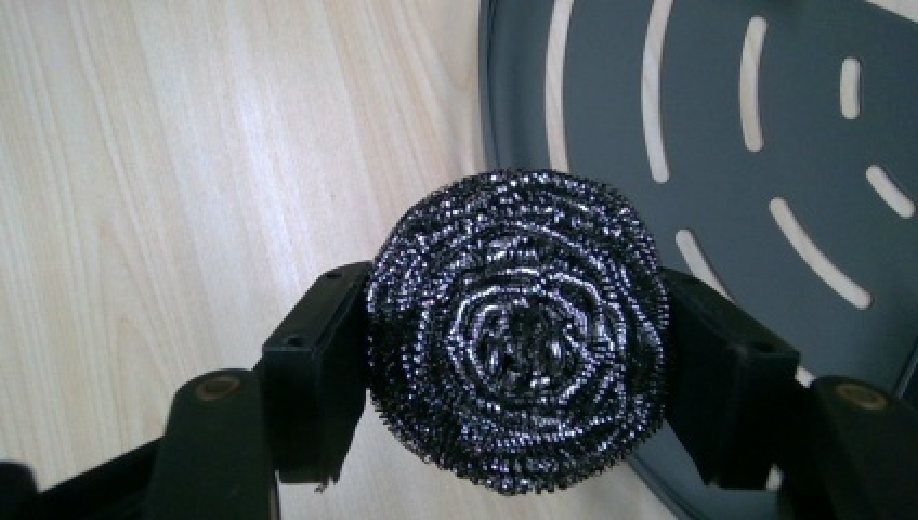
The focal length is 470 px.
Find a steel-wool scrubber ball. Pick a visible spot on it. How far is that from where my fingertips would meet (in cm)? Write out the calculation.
Where the fingertips would meet: pixel (495, 287), depth ≈ 11.2 cm
Steel-wool scrubber ball: pixel (518, 308), depth ≈ 6.7 cm
Forward = object depth - fingertip depth = 6.7 - 11.2 = -4.5 cm
Right of the fingertips ≈ 0.0 cm
Down from the fingertips ≈ 0.0 cm
Distance = √(forward² + right² + down²) = √((-4.5)² + 0.0² + 0.0²) = 4.5 cm
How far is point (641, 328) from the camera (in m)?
0.068
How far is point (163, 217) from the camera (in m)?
0.204
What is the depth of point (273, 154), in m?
0.203
